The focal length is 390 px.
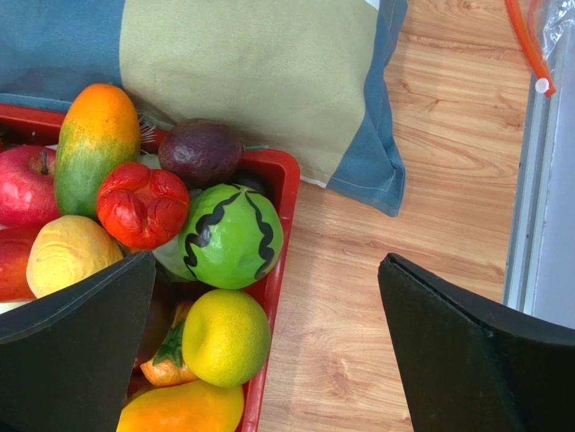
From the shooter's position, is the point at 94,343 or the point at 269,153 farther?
the point at 269,153

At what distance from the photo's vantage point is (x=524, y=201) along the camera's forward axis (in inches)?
17.38

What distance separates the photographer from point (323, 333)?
16.18 inches

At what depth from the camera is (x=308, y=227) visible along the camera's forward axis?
41.9 cm

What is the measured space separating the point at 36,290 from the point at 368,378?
0.32 m

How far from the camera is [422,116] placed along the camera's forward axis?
0.44 m

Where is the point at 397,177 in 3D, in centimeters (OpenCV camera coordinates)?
(10.5, -3.6, 37.6)

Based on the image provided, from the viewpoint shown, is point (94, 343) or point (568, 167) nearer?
point (94, 343)

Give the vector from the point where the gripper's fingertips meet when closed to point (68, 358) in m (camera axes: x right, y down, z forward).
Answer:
(-0.040, 0.015, -0.066)

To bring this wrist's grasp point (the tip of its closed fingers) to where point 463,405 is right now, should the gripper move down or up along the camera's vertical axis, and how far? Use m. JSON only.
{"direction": "down", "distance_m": 0.025}

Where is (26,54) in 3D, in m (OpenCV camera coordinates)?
(-0.199, -0.123, 0.281)

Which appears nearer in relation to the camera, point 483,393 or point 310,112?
point 483,393

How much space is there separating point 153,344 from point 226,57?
23.3cm

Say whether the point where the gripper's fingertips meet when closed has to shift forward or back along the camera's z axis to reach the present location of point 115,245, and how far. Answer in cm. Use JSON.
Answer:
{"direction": "forward", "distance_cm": 10.9}

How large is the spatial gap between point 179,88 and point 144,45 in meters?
0.04

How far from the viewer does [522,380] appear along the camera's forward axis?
67 millimetres

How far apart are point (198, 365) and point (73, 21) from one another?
0.27 metres

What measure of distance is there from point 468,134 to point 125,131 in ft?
1.19

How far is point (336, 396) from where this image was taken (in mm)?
406

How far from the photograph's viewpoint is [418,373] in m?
0.11

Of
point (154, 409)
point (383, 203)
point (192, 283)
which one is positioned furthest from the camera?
point (383, 203)

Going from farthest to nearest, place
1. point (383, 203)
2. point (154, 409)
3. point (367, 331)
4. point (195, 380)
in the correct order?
point (367, 331) → point (383, 203) → point (195, 380) → point (154, 409)

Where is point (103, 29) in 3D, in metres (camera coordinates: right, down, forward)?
(-0.134, -0.136, 0.272)

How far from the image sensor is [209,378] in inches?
11.15

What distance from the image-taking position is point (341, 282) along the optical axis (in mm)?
417

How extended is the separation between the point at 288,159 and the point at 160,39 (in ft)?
0.46

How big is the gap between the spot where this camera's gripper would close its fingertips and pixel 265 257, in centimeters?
13.9
